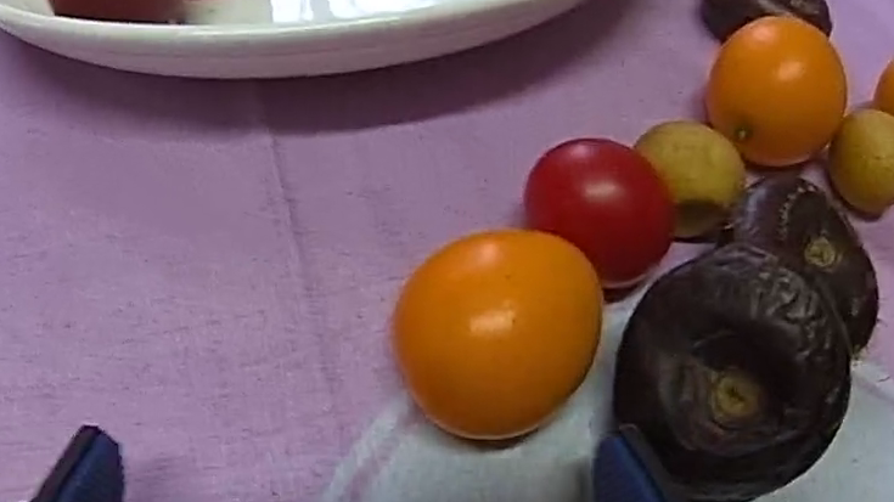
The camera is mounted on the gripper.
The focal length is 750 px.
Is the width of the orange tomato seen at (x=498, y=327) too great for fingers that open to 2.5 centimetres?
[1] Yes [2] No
[1]

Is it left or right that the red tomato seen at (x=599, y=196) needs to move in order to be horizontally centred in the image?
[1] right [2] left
[2]

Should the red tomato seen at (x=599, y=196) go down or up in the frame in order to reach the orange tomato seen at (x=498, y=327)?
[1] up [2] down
[2]

